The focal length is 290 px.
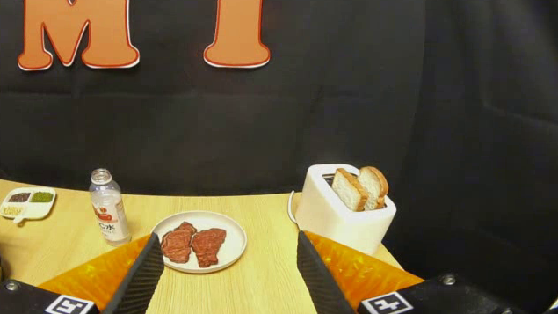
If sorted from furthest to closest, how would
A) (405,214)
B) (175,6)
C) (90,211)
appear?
(405,214)
(90,211)
(175,6)

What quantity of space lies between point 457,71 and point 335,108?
1.307ft

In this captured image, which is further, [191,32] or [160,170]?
[160,170]

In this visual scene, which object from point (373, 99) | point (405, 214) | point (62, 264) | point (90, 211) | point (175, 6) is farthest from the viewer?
point (405, 214)

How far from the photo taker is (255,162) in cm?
75.3

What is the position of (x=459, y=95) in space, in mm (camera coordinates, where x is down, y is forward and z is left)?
(-167, 672, -530)

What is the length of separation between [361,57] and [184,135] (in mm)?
518

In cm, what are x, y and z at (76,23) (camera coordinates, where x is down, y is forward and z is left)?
(-33.6, 44.9, 45.8)

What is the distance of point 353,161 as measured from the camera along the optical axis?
0.841m

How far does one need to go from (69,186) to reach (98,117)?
0.949 feet

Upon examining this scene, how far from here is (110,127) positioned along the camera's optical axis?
0.606 metres

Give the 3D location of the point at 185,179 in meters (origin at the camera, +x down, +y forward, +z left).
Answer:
(0.075, 0.730, 0.248)

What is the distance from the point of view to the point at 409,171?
85.9cm

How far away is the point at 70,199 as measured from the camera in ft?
1.989

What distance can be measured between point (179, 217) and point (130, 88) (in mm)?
363

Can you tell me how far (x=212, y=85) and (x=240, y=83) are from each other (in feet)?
0.220

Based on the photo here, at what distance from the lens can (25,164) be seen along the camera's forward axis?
0.592m

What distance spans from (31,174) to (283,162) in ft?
2.546

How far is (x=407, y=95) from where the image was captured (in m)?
0.787

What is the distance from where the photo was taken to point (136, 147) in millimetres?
649

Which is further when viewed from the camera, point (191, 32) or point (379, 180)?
point (191, 32)

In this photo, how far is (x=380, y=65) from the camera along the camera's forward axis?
712mm

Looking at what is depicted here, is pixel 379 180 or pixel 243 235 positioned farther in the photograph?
pixel 243 235
